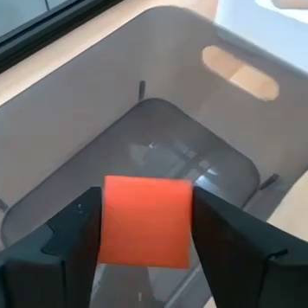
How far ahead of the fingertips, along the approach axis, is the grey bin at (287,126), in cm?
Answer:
Approx. 7.5 cm.
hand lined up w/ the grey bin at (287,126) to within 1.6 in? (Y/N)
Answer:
N
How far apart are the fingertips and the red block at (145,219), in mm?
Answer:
13 mm, roughly.
